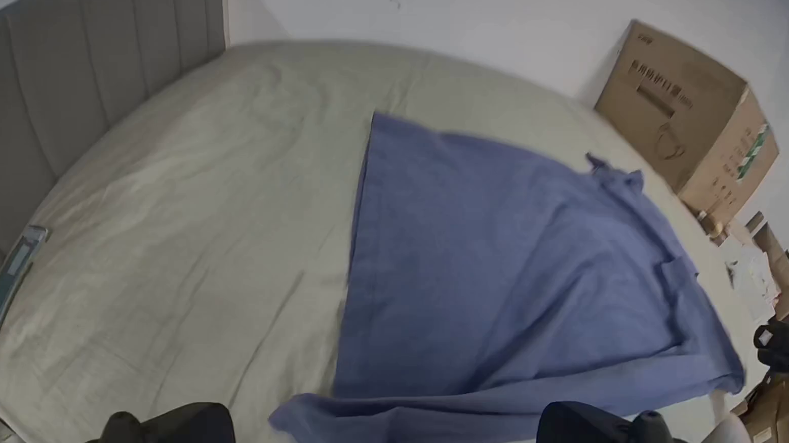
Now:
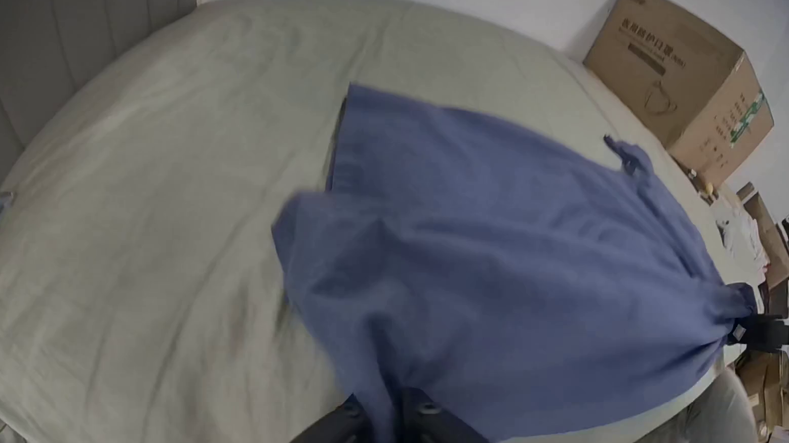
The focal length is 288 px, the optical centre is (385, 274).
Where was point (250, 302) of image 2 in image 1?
[297, 379]
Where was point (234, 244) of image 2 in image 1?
[280, 323]
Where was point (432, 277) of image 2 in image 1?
[454, 359]
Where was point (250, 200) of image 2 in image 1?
[293, 281]
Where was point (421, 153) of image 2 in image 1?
[447, 235]
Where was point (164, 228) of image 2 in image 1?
[210, 300]
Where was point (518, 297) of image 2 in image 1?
[529, 373]
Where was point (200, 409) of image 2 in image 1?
out of view
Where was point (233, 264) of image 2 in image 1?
[279, 343]
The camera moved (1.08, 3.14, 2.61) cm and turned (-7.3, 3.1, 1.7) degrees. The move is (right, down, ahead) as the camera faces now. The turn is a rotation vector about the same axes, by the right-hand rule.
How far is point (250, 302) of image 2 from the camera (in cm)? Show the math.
In image 1: (297, 379)
Lens distortion: too large to triangulate
Depth ≈ 14.9 cm
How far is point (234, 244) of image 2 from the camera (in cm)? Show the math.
In image 1: (280, 323)
Lens distortion: too large to triangulate
Depth ≈ 16.3 cm
